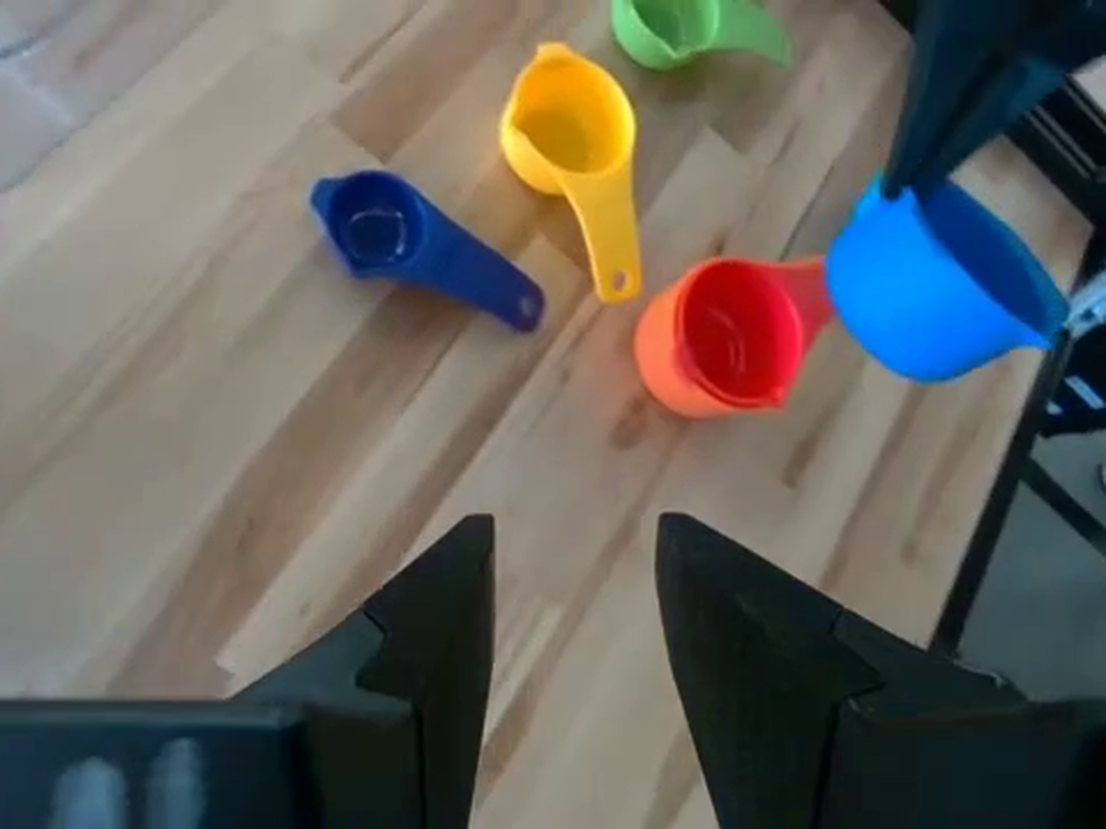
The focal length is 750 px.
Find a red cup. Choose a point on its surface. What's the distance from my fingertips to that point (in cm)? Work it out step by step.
Where the fingertips would meet: pixel (585, 552), depth ≈ 11.0 cm
Red cup: pixel (724, 339), depth ≈ 43.6 cm
Forward = object depth - fingertip depth = 43.6 - 11.0 = 32.6 cm
Right of the fingertips ≈ 11.2 cm
Down from the fingertips ≈ -6.7 cm
Straight-line distance = √(forward² + right² + down²) = √(32.6² + 11.2² + (-6.7)²) = 35.1 cm
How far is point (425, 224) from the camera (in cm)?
38.3
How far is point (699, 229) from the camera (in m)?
0.471
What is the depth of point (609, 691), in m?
0.401
